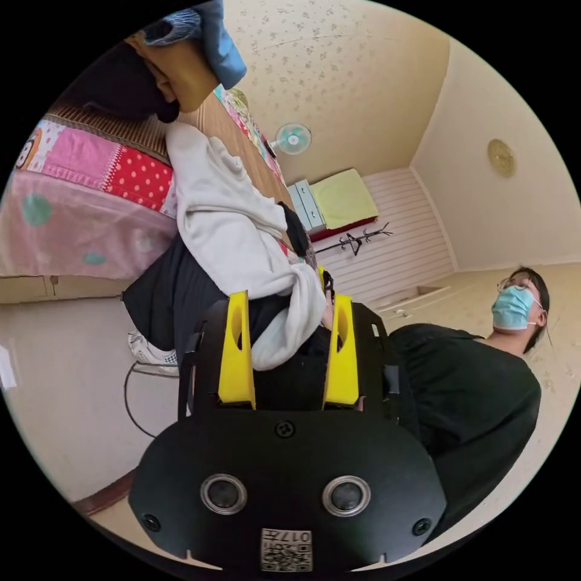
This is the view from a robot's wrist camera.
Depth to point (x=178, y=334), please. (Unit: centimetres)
28.7
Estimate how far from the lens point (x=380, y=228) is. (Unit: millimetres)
3024
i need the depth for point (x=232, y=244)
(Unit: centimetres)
30.1
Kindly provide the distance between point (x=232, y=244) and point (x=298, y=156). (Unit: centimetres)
288.8
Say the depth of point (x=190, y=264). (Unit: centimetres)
29.0
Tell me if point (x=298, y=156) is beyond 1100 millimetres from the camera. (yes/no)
Yes.
